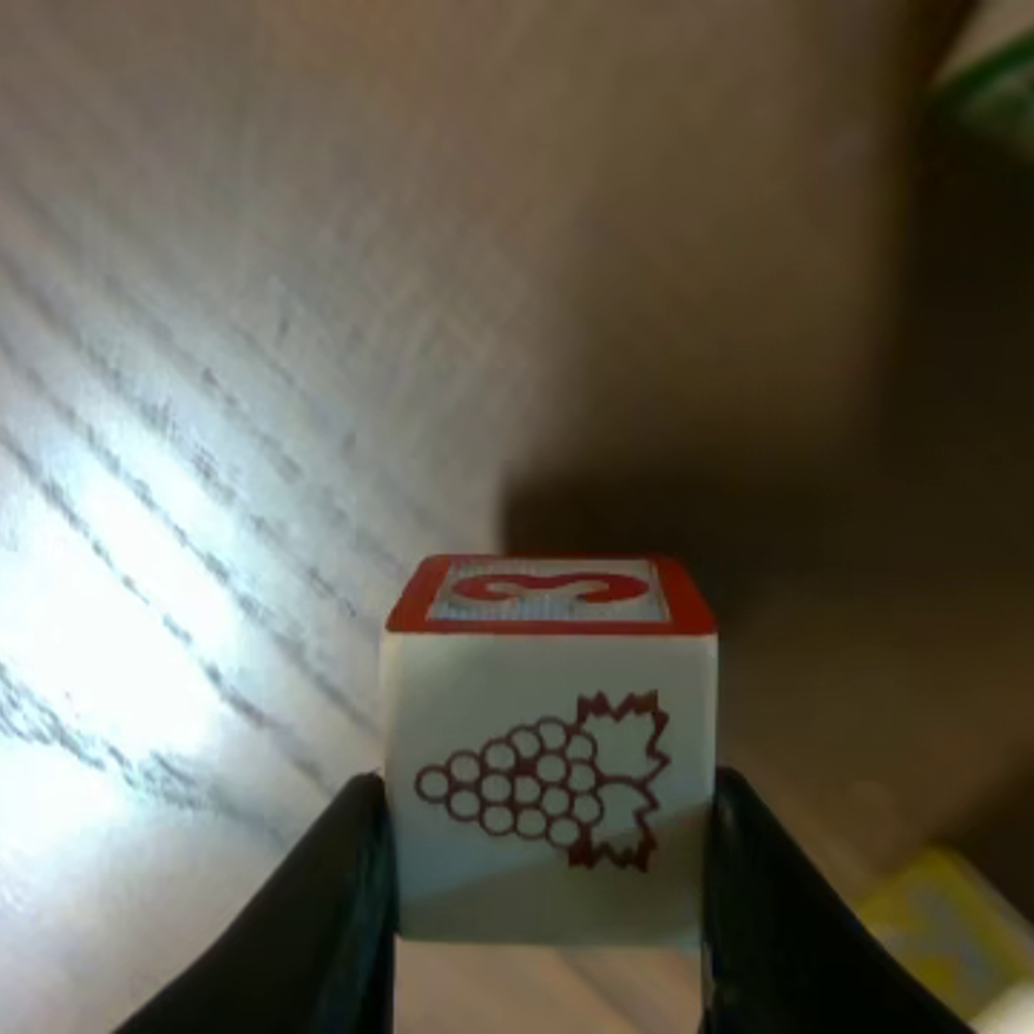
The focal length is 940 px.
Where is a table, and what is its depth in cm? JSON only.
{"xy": [53, 432], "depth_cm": 11.0}
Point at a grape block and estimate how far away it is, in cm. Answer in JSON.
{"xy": [547, 730], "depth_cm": 8.4}
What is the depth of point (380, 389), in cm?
10.9
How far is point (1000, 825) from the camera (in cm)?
12.1
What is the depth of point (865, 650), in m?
0.116
